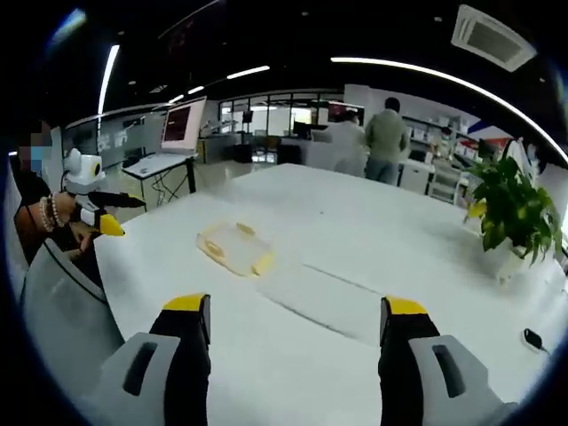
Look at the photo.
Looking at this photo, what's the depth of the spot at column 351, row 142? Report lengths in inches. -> 87.9
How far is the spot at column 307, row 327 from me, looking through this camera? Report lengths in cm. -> 23.9
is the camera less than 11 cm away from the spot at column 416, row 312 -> yes
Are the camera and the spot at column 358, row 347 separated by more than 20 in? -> no
